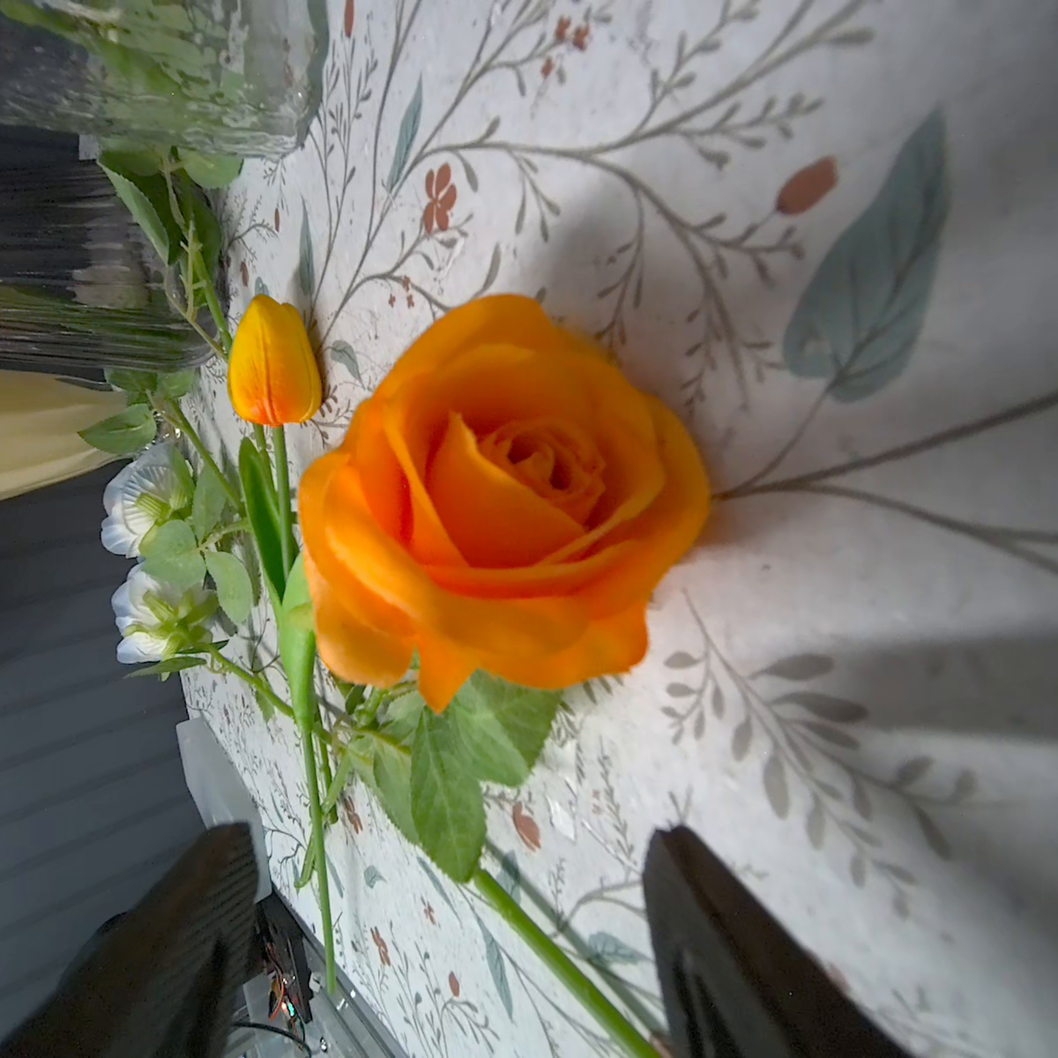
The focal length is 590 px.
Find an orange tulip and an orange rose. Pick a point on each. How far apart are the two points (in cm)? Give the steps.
Orange tulip: at (271, 368), depth ~ 21.8 cm
Orange rose: at (506, 504), depth ~ 9.1 cm
Difference across the image ~ 9.0 cm
Depth difference = 21.8 - 9.1 = 12.7 cm
Straight-line distance = sqrt(difference across the image**2 + depth difference**2) = sqrt(9.0**2 + 12.7**2) = 15.6 cm
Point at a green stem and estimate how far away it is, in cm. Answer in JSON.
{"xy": [577, 982], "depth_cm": 16.0}
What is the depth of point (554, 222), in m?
0.127
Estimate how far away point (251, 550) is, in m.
0.364
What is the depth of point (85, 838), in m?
0.709
